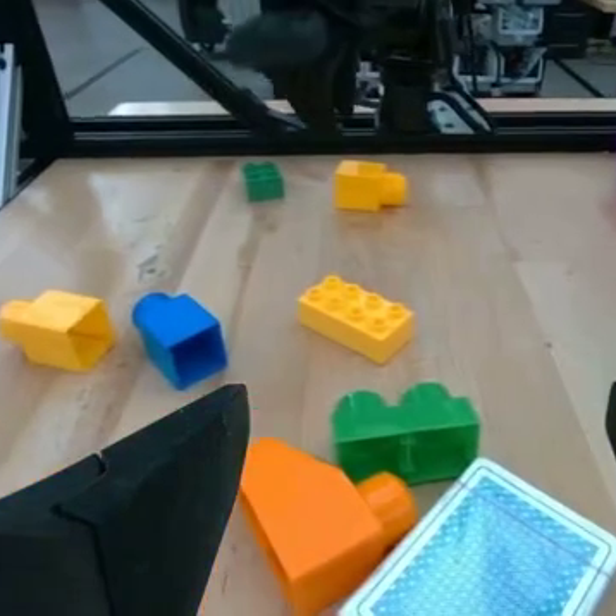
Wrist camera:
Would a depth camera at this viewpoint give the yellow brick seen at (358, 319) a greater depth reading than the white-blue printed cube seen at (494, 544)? yes
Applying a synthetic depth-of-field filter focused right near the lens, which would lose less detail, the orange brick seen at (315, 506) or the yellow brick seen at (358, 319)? the orange brick
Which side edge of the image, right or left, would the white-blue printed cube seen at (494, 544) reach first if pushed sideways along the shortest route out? right
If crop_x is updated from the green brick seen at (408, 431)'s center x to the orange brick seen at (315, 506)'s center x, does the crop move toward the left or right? left
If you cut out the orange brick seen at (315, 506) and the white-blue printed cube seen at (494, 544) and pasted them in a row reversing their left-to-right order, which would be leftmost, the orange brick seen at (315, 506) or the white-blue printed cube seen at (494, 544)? the white-blue printed cube
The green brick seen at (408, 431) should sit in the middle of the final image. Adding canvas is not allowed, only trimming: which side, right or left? left
